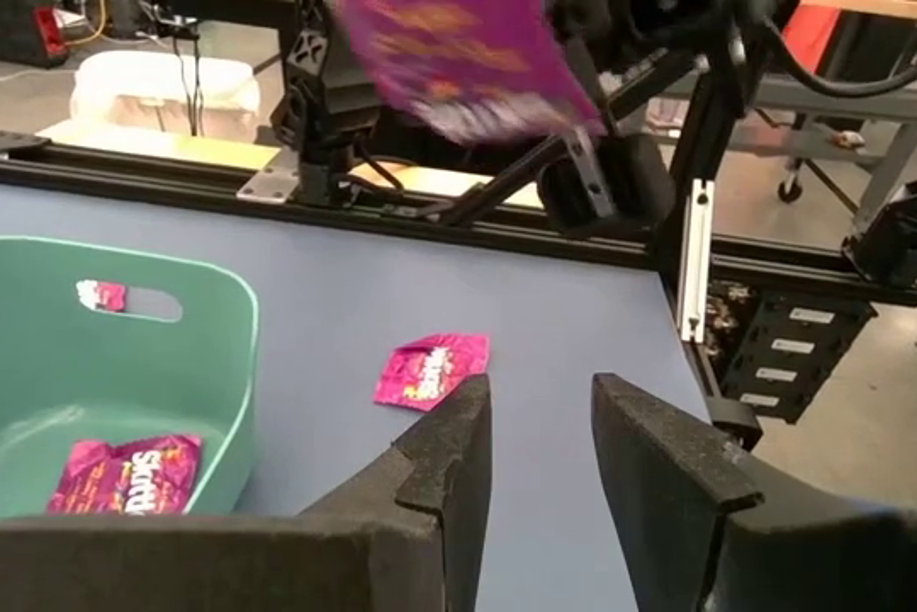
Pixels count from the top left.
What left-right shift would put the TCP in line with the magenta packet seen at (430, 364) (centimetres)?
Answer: left 6
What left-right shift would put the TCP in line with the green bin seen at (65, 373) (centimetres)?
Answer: left 27
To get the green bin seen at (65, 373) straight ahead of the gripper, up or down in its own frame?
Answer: down
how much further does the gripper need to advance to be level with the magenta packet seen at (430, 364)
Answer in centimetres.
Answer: 29
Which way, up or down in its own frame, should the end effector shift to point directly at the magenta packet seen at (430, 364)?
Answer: down
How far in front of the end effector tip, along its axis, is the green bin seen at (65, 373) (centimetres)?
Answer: 21
